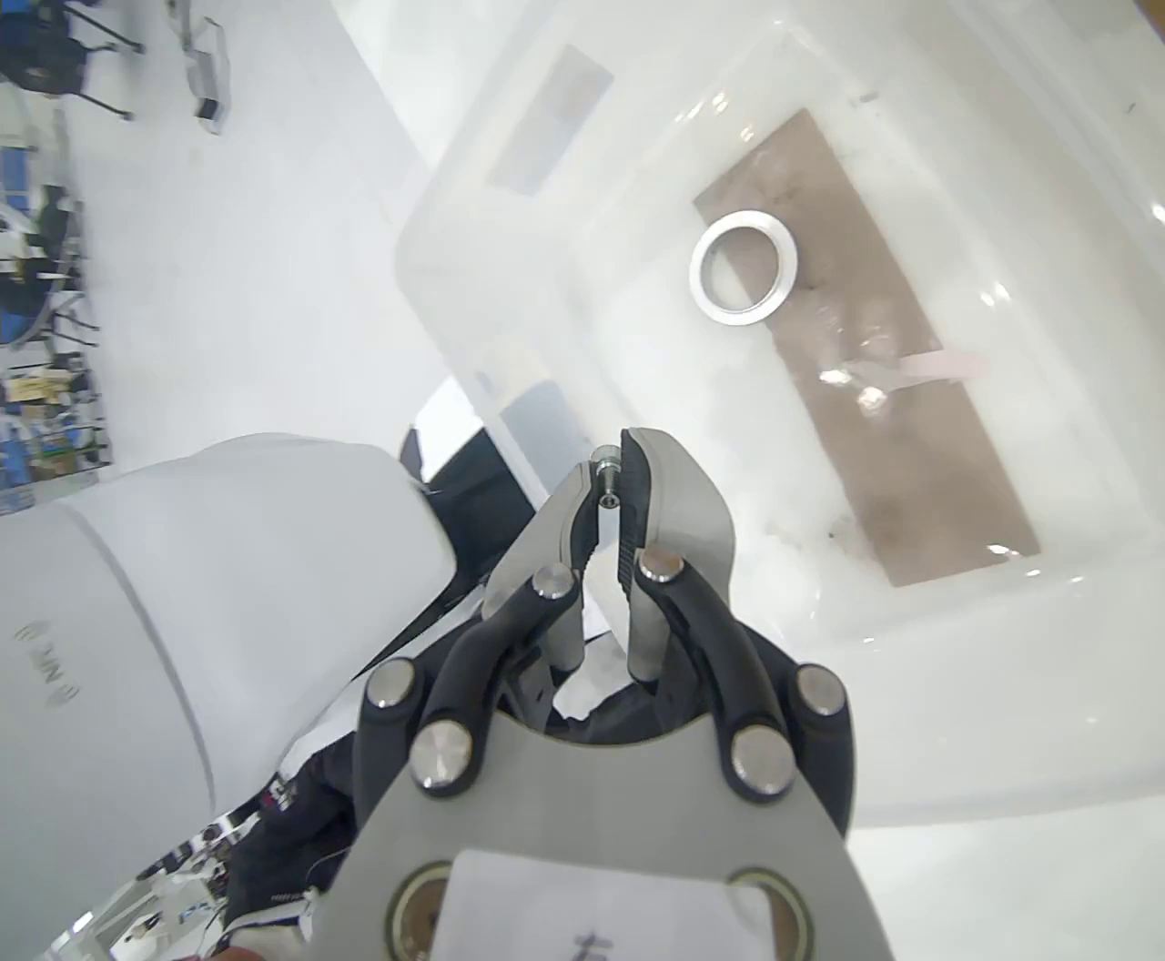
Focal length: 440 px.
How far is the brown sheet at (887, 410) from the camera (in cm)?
20.1
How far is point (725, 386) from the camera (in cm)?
23.0
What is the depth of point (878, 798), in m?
0.24
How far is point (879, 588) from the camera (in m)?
0.22
